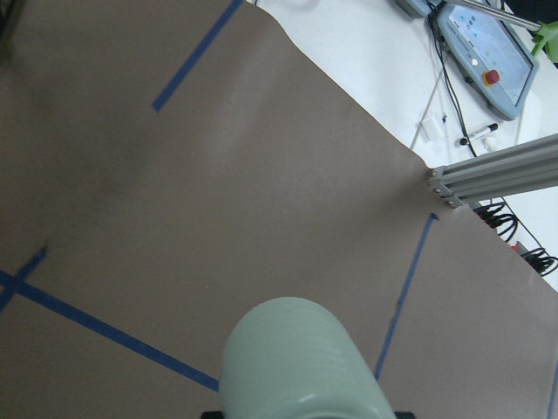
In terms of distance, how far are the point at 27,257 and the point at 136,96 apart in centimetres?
17.9

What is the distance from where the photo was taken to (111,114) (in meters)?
0.385

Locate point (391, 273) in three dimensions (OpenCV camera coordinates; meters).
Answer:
(0.159, 0.087, 0.574)

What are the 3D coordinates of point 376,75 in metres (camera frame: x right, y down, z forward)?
(0.167, -0.235, 0.699)

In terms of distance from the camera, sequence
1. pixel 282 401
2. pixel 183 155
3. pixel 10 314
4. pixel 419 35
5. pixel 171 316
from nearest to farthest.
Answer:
pixel 282 401
pixel 10 314
pixel 171 316
pixel 183 155
pixel 419 35

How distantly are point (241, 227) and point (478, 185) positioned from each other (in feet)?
1.088

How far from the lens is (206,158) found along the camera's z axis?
435 millimetres

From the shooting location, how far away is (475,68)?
811 millimetres

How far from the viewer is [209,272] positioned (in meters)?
0.421

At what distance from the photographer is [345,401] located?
0.403ft

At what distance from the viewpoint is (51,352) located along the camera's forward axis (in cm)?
33.4

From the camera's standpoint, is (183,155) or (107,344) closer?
(107,344)

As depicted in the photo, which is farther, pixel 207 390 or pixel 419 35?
pixel 419 35

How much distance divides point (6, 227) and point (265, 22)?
36.6 centimetres

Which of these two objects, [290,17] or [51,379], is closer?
[51,379]

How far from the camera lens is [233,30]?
18.69 inches

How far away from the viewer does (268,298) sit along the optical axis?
0.456 meters

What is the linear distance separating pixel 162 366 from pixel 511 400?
63.9 cm

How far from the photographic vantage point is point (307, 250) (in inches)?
19.49

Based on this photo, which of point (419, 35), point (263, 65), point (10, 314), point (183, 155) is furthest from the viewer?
point (419, 35)

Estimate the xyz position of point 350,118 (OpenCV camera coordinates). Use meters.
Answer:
(0.098, -0.130, 0.564)

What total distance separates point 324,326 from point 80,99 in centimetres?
32.9

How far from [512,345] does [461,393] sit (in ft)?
0.565
